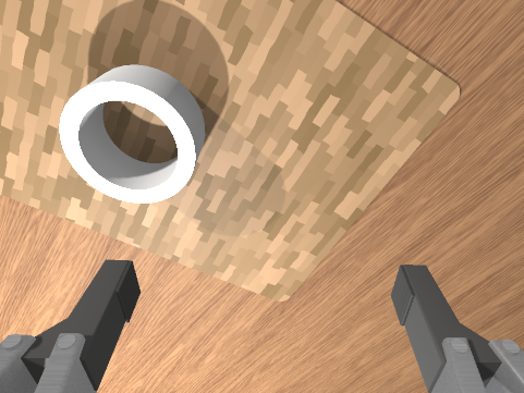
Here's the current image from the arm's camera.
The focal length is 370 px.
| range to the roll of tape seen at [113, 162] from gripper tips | 10 in |
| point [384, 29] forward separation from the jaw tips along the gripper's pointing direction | 8 in |
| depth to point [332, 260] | 17 in |
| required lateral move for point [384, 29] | Right |
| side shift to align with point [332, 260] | Right: 3 in |
